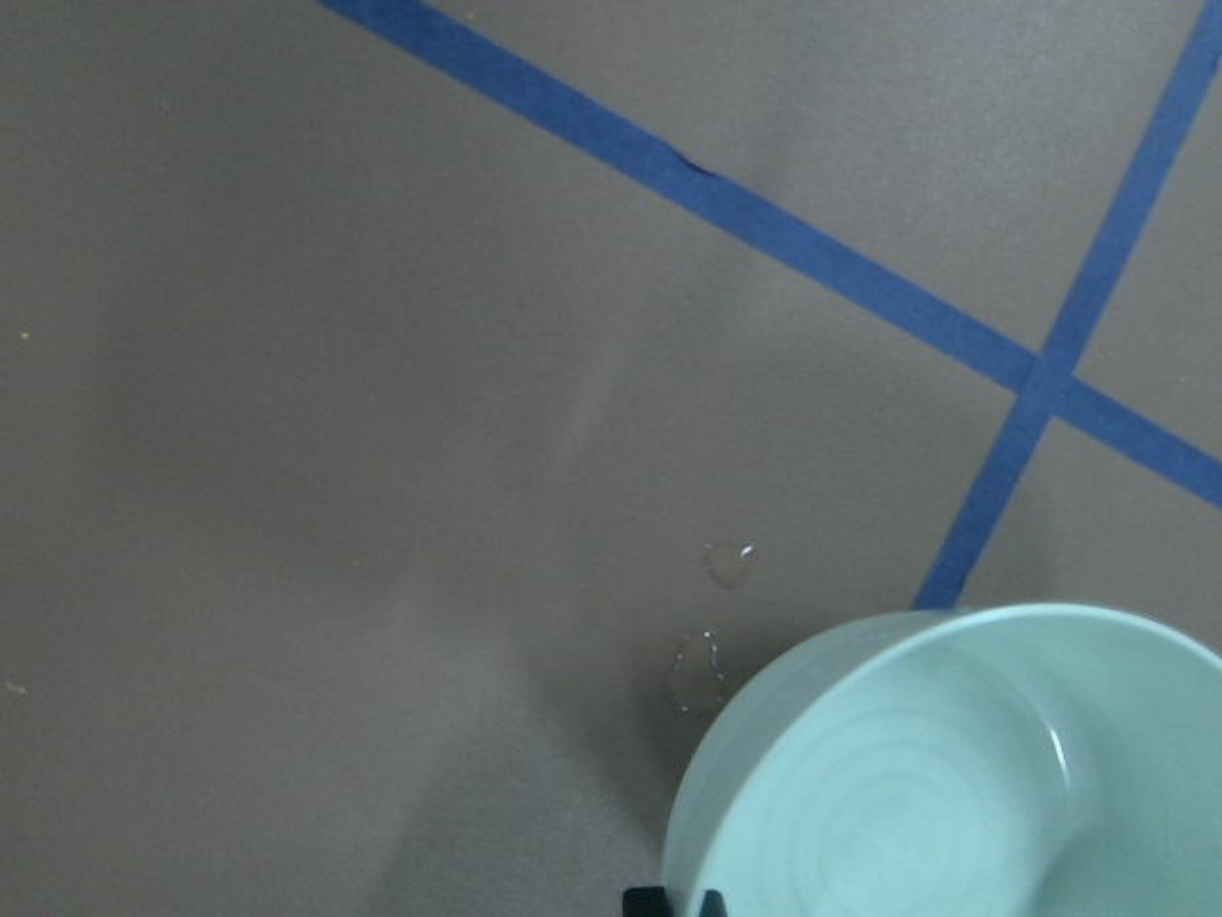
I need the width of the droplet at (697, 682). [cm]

Close to 1.1 cm.

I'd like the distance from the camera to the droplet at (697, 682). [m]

The camera is 0.199 m from the droplet at (697, 682).

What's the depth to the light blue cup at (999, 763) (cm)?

It's about 20.1 cm away.

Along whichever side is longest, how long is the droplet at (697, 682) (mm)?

Roughly 19 mm at its longest.

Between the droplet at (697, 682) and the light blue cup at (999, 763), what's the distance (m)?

Estimated: 0.071 m.

